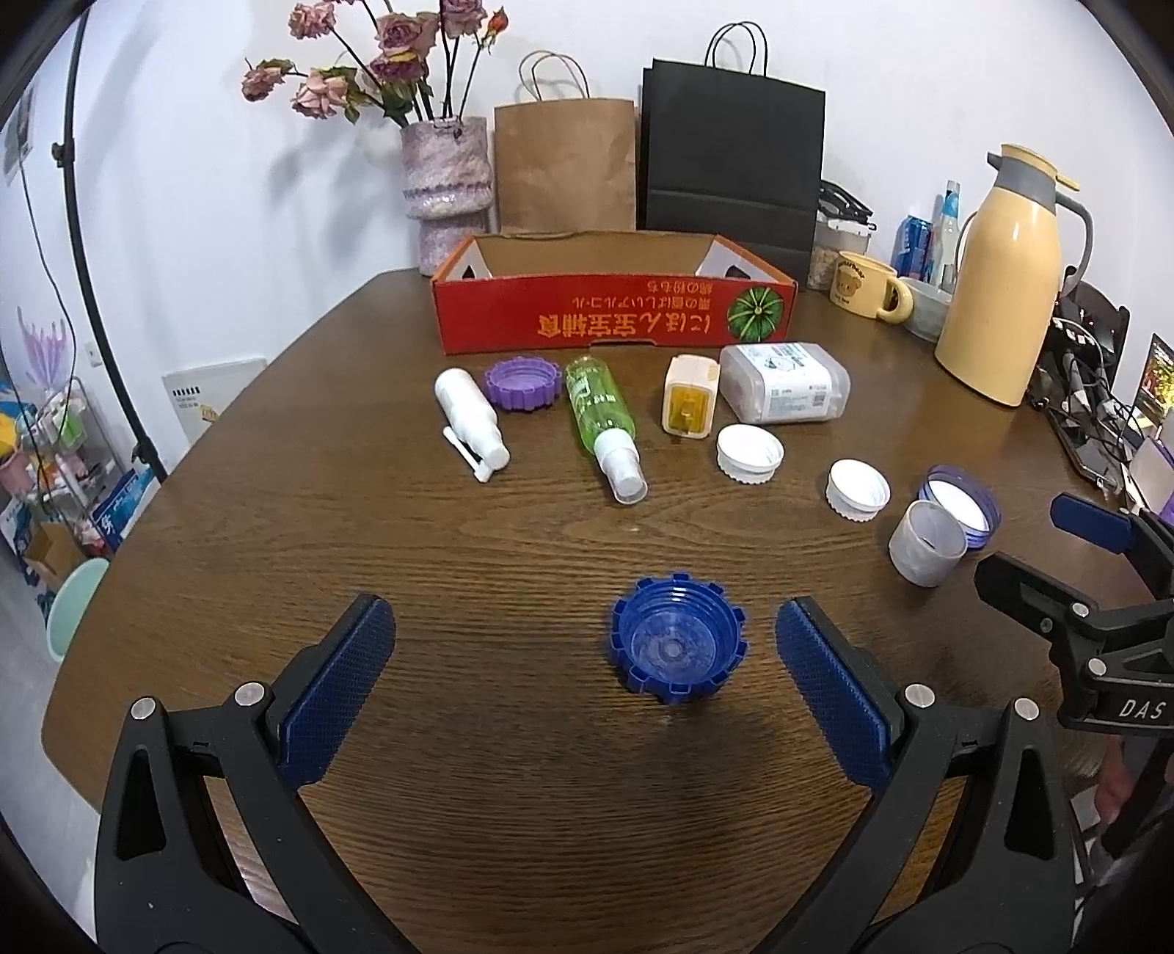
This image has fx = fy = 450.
From the lens, the white bottle located at <470, 415> is about 26.4 cm away.
Taking depth into account, the green spray bottle located at <601, 412> and the red cardboard box located at <507, 293> are 16.0 cm apart.
A grasp on the green spray bottle located at <601, 412> requires a jaw opening of about 3.1 cm.
Between the green spray bottle located at <601, 412> and the red cardboard box, the one more in the foreground is the green spray bottle.
The estimated width of the white bottle located at <470, 415> is 2.8 cm.
The camera sees the blue cap located at <679, 643> at a depth of 17.3 cm.
In this image, the depth of the purple cap located at <519, 382> is roughly 30.6 cm.
